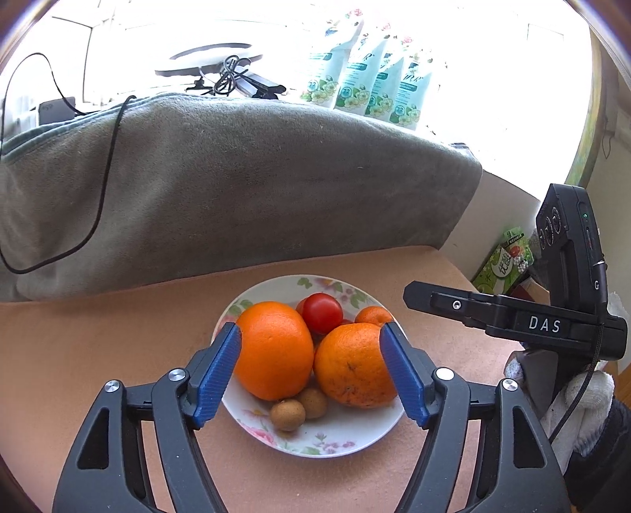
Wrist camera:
### closer one? the green packet at (503, 263) / the red tomato at (322, 313)
the red tomato

### The white floral plate at (335, 438) and the grey blanket at (221, 178): which is further from the camera?
the grey blanket

### please estimate depth for the point at (198, 269)
Measure in centimeters. Round it. Say it as you would aloud.
twenty-three centimetres

### depth from camera for the point at (218, 180)
Measure in centimeters. Round it. Say it as you would aloud.
eighteen centimetres

### Judge whether the point at (219, 225) lies more than 30 centimetres away from the camera.
nope

### between the point at (185, 296) and the point at (249, 461) which is further from camera
the point at (185, 296)

